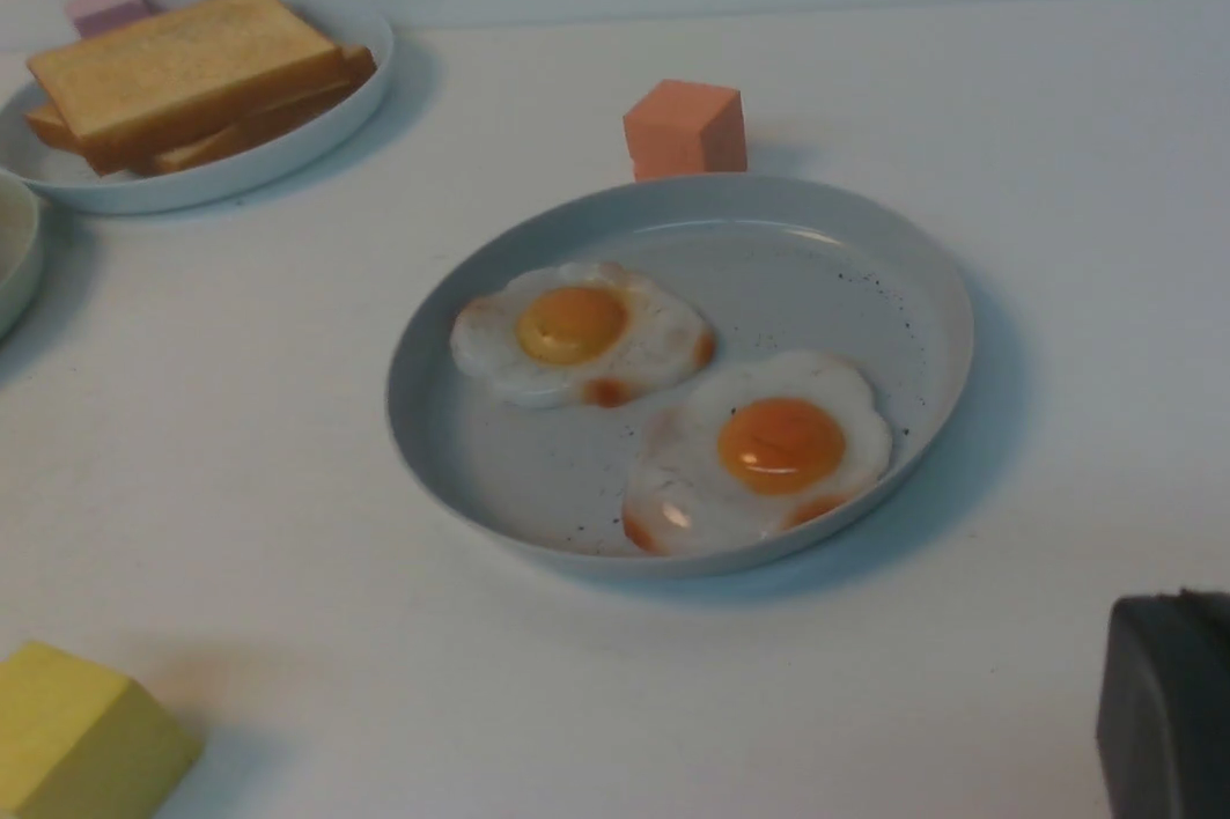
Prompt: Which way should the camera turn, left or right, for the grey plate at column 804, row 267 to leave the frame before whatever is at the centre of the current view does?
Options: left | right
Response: left

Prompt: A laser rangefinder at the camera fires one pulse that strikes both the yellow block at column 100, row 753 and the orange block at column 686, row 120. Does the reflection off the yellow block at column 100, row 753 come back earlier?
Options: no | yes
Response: yes

